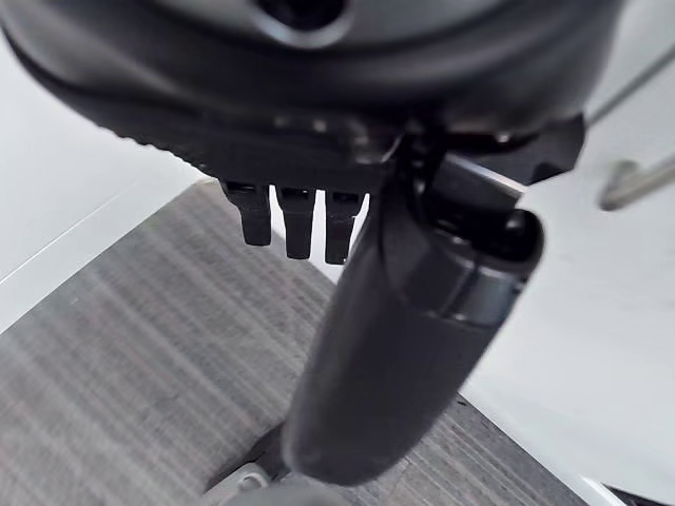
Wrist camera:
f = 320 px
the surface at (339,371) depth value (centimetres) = 6.5
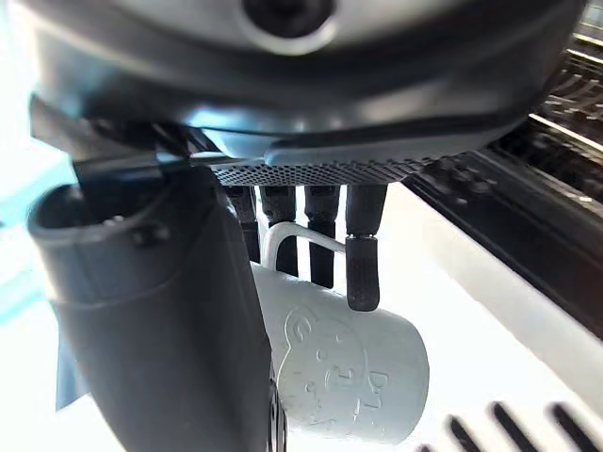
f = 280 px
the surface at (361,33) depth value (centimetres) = 3.9
